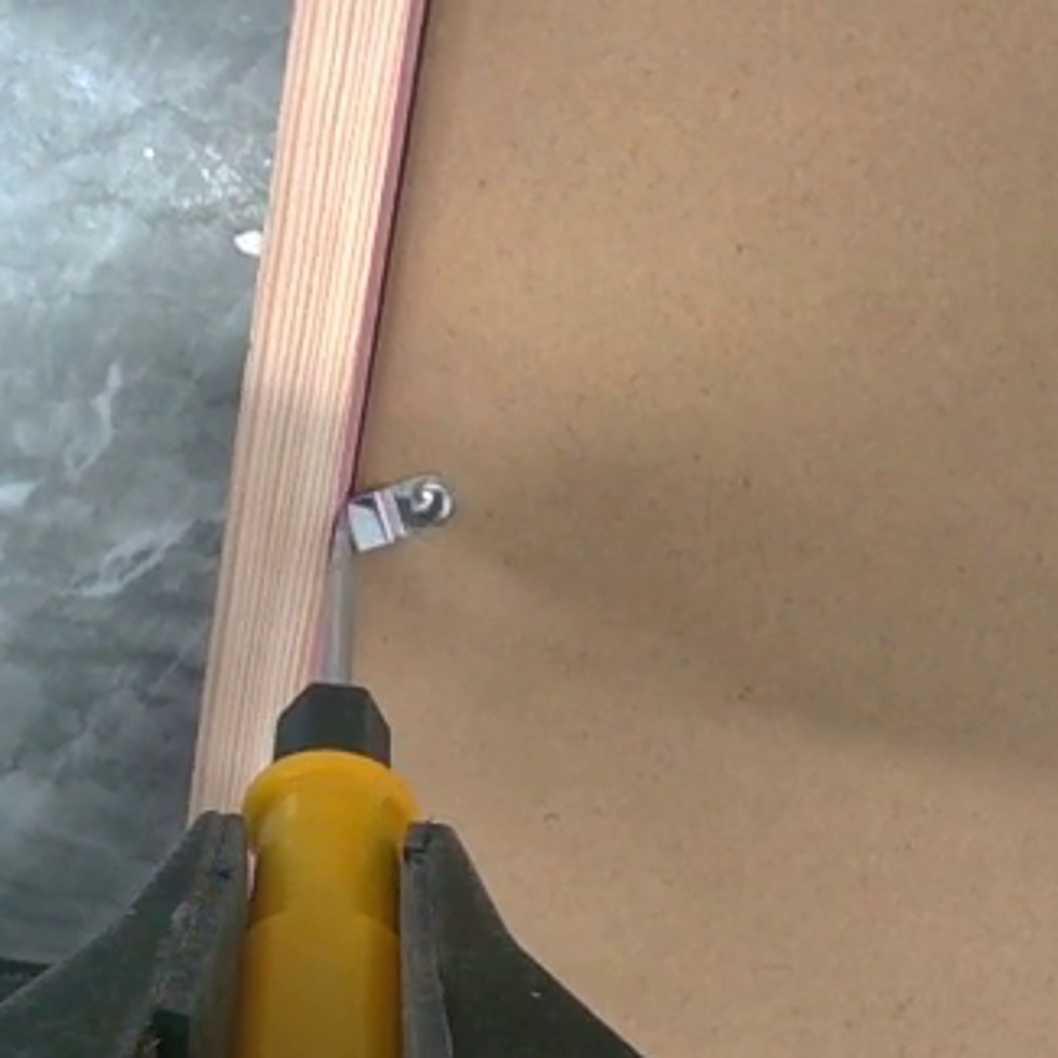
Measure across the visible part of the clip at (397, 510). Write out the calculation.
True span ~ 1.6 cm
Endpoints: (342, 532), (448, 491)
Span in the image = sqrt((448 - 342)**2 + (532 - 491)**2) = 114 px
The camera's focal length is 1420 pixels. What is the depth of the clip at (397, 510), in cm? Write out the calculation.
Distance from the camera = focal length * true span / span in the image = 1420 * 1.6 / 114 = 19.9 cm
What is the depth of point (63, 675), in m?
0.233
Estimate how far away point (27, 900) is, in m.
0.246
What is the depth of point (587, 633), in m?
0.206
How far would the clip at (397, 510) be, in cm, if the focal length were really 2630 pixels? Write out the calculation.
Distance from the camera = focal length * true span / span in the image = 2630 * 1.6 / 114 = 36.9 cm
